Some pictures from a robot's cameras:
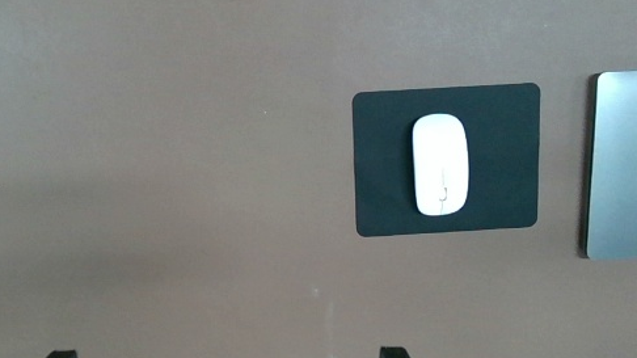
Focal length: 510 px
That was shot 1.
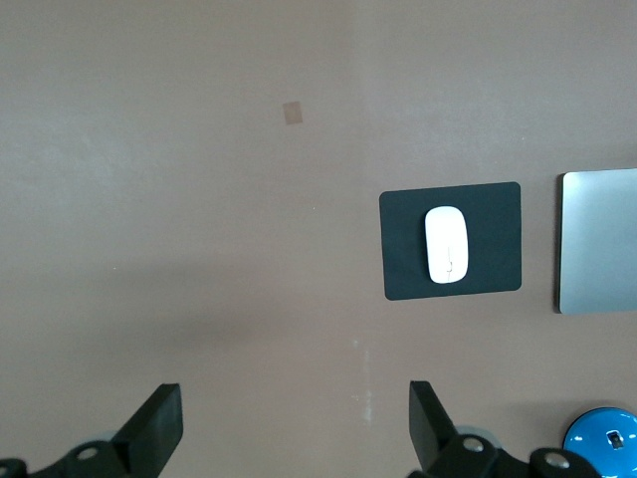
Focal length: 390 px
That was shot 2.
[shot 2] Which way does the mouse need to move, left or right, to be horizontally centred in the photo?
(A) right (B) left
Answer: (B)
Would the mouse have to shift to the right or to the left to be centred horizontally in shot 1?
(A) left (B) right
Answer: (A)
